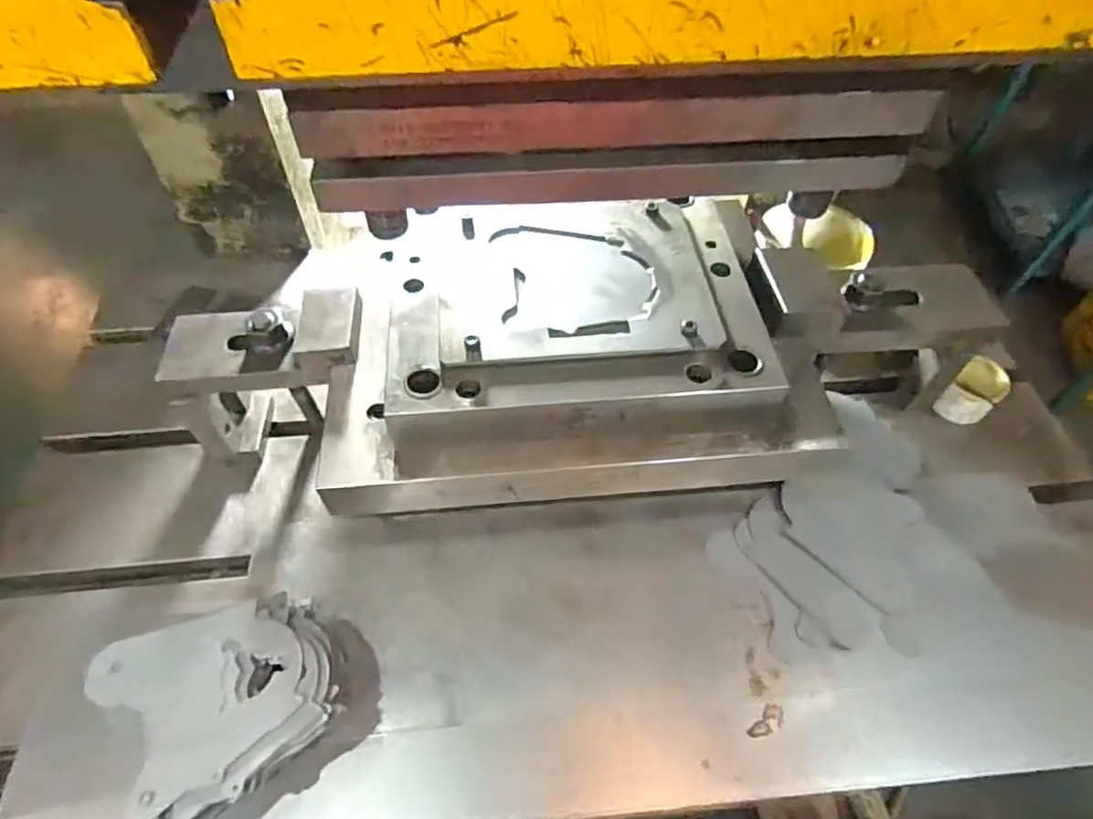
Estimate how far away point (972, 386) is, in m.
0.723
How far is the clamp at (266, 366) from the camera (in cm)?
64.1
